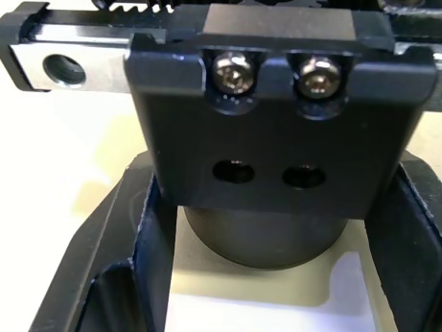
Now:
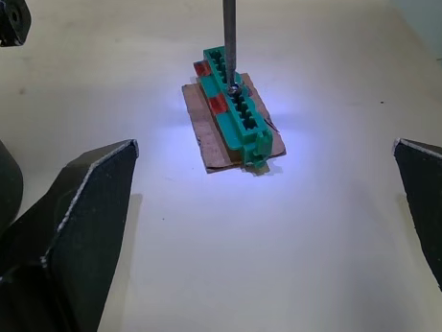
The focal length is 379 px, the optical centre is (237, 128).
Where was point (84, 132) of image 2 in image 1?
hidden
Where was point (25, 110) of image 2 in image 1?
hidden
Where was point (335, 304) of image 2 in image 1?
out of view
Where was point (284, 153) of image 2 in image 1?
out of view
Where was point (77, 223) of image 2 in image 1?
on the gripper
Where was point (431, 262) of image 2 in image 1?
on the gripper
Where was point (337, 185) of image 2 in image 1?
out of view
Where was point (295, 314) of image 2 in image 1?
out of view
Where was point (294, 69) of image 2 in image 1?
out of view
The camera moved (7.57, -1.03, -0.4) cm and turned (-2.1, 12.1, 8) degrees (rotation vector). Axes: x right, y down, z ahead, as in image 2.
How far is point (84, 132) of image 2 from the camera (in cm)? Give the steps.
Match in image 1: hidden, so can't triangulate
Depth ≈ 12.6 cm
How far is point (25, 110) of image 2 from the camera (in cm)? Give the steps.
Match in image 1: hidden, so can't triangulate
Depth ≈ 13.0 cm
